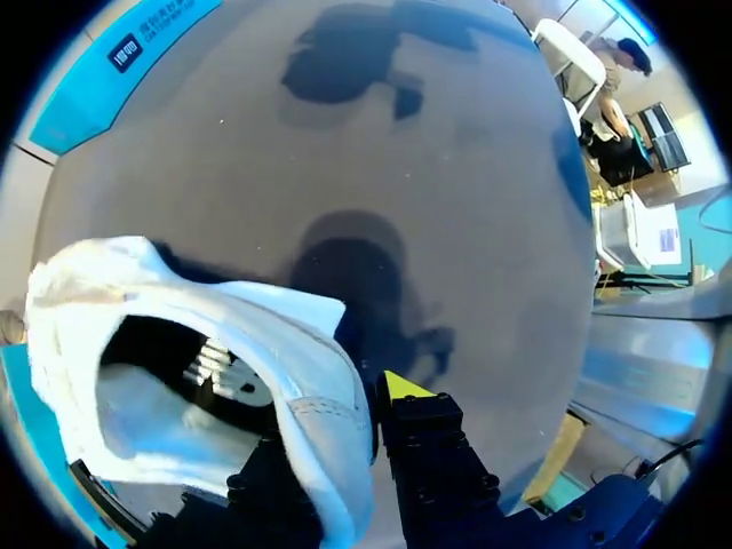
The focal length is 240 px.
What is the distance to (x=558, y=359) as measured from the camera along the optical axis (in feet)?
0.554

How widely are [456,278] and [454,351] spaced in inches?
2.06

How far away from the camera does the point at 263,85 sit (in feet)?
0.505

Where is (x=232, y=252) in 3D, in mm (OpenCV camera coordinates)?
(-90, -19, 148)

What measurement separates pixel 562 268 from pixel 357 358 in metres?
0.202

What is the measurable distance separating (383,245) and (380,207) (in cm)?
2.6

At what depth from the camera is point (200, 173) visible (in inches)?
5.78

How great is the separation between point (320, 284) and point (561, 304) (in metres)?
0.214

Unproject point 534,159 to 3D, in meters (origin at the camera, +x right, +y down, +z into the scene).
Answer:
(0.170, -0.120, 0.174)

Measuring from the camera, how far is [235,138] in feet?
0.493

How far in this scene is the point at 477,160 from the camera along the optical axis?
6.58 inches

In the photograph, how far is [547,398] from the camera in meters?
0.167

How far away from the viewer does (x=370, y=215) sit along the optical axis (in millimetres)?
157

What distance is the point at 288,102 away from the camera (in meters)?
0.155

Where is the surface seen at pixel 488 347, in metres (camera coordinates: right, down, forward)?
(0.095, 0.051, 0.162)

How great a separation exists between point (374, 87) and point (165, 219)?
0.209 m

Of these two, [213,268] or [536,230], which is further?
[536,230]

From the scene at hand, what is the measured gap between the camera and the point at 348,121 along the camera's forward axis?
159 millimetres

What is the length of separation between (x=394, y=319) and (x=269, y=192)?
122 mm
